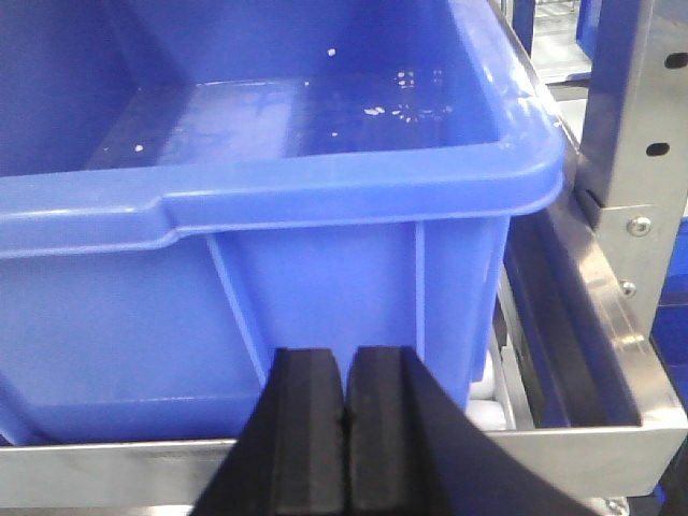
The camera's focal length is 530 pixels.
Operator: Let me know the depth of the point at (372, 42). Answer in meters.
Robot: 0.587 m
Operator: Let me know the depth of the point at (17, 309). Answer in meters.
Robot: 0.203 m
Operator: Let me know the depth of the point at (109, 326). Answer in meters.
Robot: 0.209 m
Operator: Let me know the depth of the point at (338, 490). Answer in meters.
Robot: 0.074 m
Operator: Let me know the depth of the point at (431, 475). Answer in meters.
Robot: 0.072 m
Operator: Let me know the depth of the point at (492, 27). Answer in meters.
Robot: 0.223 m
